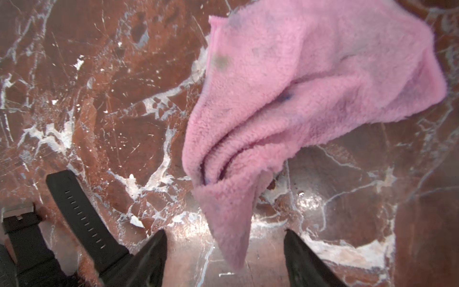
| the loose watches at 82,218 offset from the jaw tips along pointing direction | 5 centimetres |
| Up or down in image to aim the jaws at the pink cloth at 297,86 | up |
| the pink cloth at 297,86 horizontal side vs hand | right |
